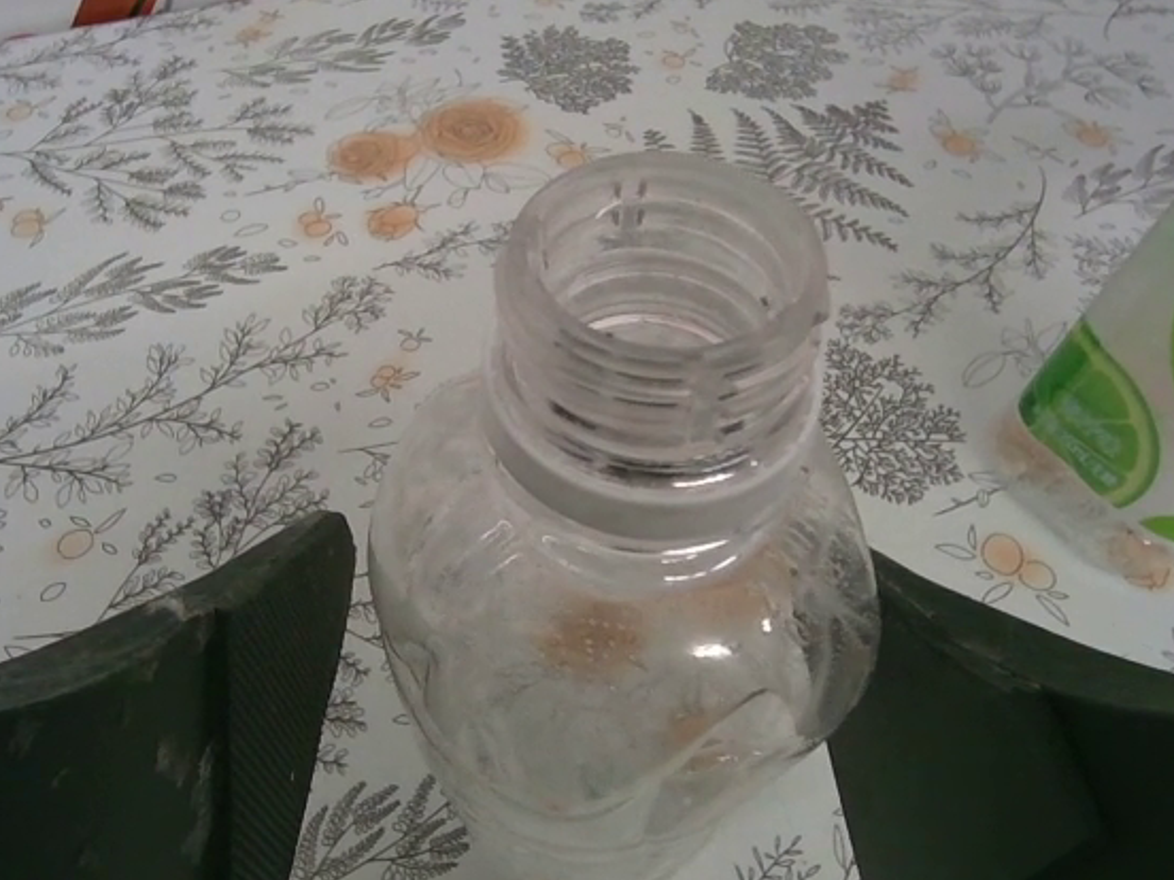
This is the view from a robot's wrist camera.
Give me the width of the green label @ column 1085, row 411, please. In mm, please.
36 mm

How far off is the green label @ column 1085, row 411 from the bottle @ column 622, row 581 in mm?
180 mm

